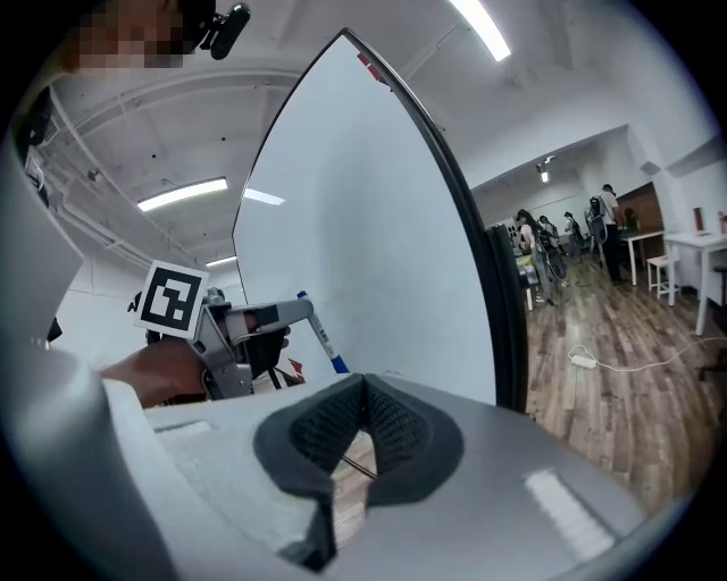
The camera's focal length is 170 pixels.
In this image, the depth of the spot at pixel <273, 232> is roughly 0.481 metres.
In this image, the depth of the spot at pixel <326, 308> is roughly 0.369 metres.
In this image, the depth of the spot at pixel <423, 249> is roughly 0.204 metres.
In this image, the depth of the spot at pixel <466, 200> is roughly 0.157 metres.
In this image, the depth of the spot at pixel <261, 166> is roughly 0.474 metres.
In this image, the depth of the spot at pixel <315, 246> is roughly 0.349 metres.
